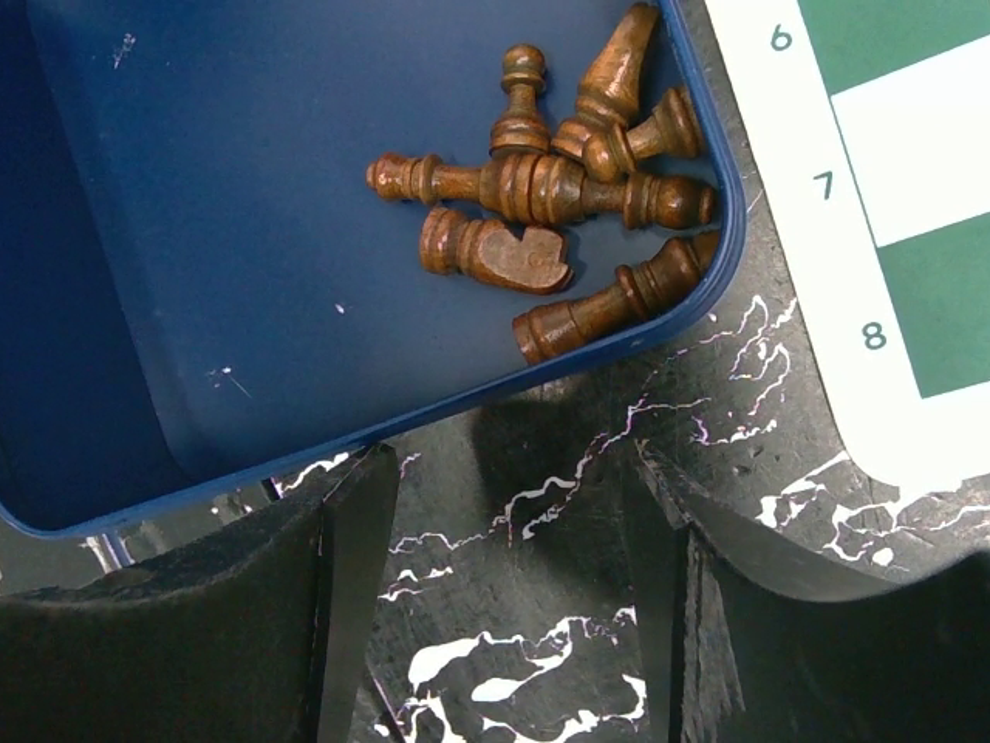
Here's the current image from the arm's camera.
> Is the board seen at x=969, y=127 sitting left or right of the fingertips?
Options: right | left
right
> which way to nudge the arm for the blue tray seen at x=203, y=332, left or right
Options: left | right
left
> What's the along-axis gap between the gripper tips and the blue tray seen at x=203, y=332?
Options: 13.4 cm | 6.3 cm | 2.9 cm | 1.4 cm
6.3 cm
